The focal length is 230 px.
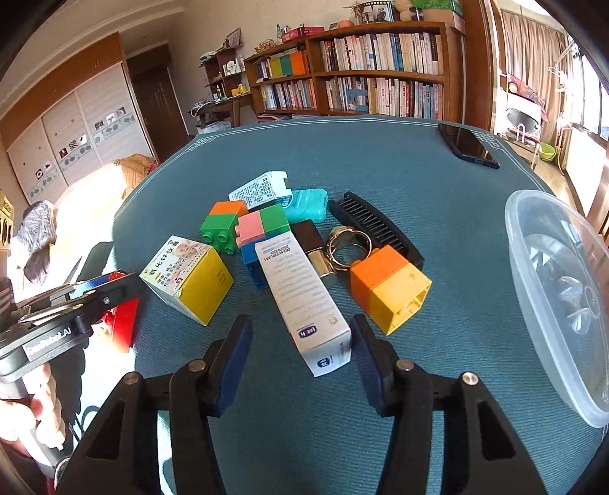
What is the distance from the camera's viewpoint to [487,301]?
0.124 m

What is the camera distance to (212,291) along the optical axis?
6.17 inches

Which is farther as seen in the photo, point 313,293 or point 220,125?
point 220,125

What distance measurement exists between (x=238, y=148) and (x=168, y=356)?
1.239 feet

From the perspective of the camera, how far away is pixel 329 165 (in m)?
0.278

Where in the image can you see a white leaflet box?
[261, 189]

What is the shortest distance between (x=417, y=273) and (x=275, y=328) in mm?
94

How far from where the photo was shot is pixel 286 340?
0.141m

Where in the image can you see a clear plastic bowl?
[552, 289]

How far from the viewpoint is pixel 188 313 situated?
14.9 centimetres

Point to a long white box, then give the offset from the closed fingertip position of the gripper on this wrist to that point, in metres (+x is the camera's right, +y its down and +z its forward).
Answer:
(303,301), offset (0.000, -0.018, -0.023)

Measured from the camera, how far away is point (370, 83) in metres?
0.896

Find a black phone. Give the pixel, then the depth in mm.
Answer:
[468, 145], 268 mm

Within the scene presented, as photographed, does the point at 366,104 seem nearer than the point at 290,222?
No

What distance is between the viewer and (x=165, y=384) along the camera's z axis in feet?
0.215

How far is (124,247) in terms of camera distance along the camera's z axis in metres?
0.253

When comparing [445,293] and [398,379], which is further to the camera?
[445,293]

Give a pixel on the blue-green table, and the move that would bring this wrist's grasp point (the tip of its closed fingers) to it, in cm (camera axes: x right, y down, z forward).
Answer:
(381, 160), offset (10.3, -16.5, 14.1)

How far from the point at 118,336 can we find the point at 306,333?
156 millimetres

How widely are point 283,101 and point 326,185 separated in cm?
167.3

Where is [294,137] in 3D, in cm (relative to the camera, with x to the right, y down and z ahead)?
(-1.0, -22.0, 38.0)

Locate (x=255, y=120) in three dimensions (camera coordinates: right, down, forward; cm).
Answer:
(-39.3, -123.7, 177.6)
